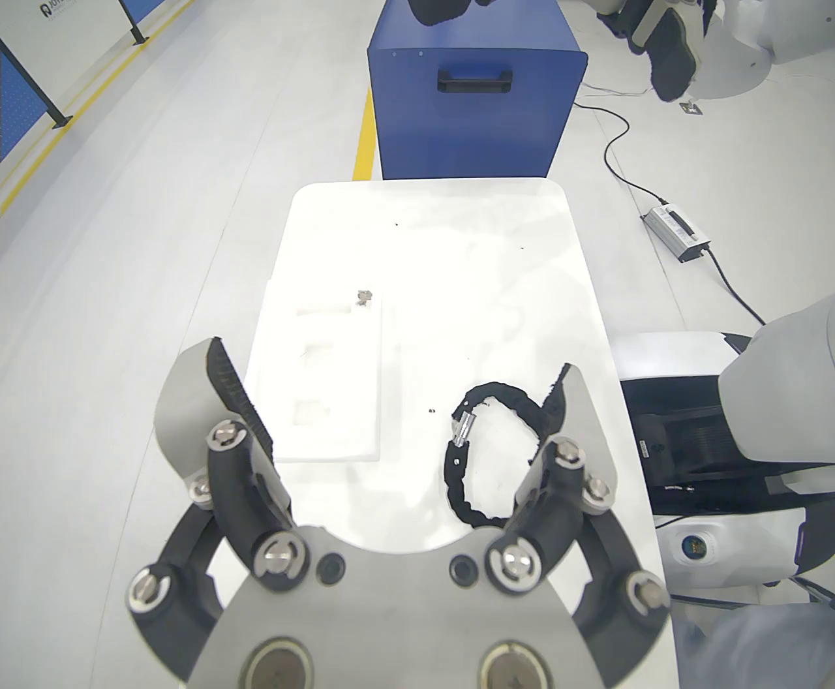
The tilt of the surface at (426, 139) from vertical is 2°.
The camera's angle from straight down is 27°.
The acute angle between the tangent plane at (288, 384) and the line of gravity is 84°.
